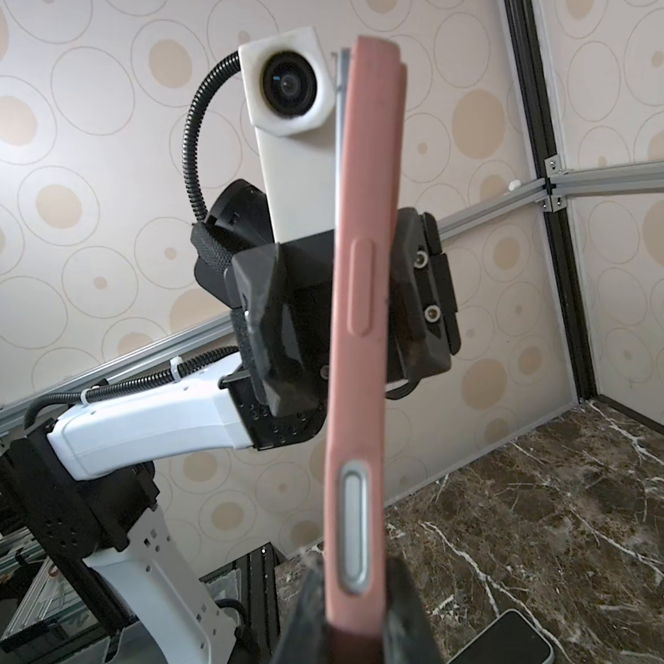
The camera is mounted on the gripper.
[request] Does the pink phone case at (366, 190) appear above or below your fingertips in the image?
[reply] above
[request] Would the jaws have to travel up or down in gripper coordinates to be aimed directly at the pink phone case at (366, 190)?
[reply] up
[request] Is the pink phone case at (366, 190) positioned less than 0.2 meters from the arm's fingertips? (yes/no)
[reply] yes
